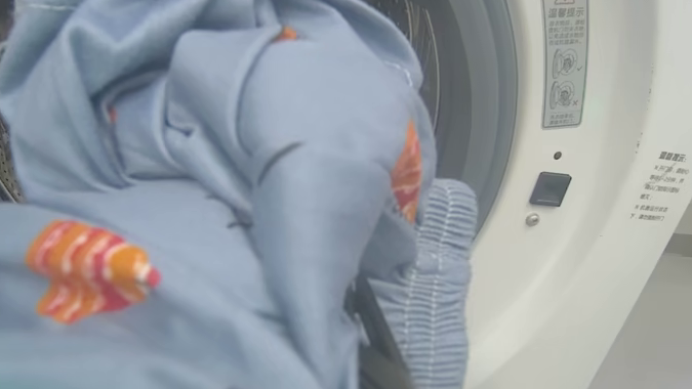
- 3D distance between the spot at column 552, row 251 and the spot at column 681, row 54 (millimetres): 136
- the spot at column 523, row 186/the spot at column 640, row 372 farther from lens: spot at column 640, row 372
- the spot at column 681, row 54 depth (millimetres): 258
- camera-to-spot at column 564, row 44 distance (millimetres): 260
